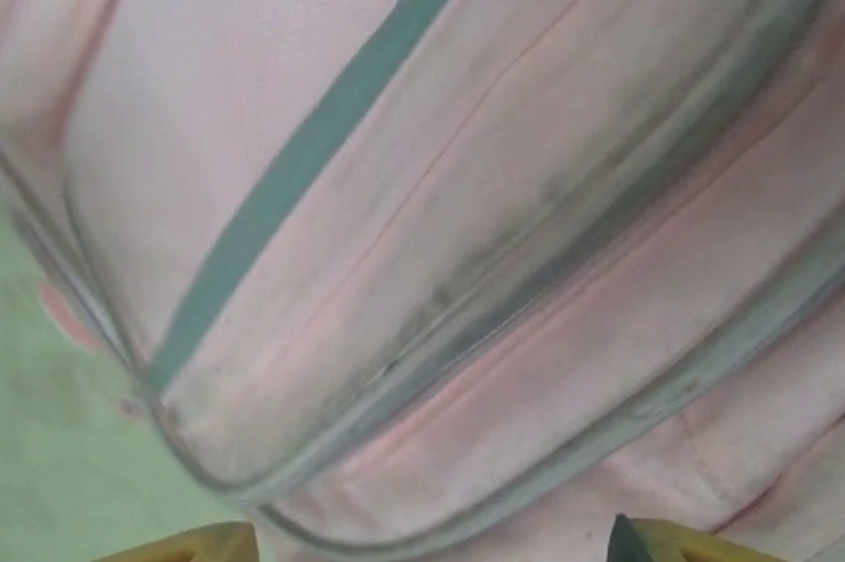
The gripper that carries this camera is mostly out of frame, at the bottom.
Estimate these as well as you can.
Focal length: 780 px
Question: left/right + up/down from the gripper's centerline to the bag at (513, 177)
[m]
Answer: right by 0.014 m / up by 0.021 m

